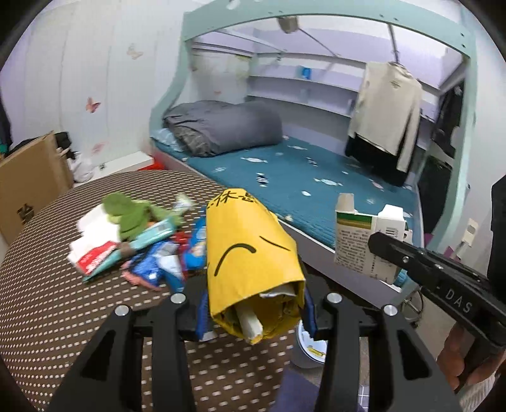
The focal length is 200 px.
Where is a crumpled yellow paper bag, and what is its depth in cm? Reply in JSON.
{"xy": [250, 260], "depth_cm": 8.2}
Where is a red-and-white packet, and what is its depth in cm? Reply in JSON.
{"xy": [95, 257], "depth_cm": 18.1}
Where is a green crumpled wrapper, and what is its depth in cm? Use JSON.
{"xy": [126, 212], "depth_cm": 23.9}
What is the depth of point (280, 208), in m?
0.830
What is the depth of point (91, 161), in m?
1.087
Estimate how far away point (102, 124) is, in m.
1.030
